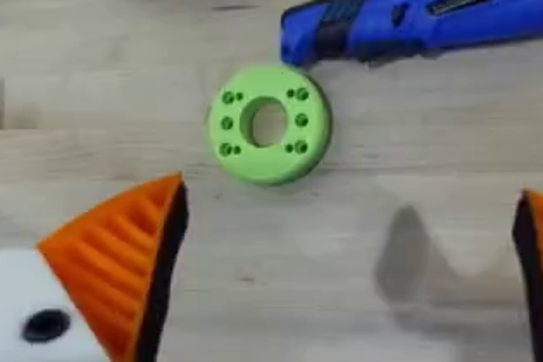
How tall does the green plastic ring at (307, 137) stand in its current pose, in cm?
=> 2.2 centimetres
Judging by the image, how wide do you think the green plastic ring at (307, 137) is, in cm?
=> 9.2 centimetres
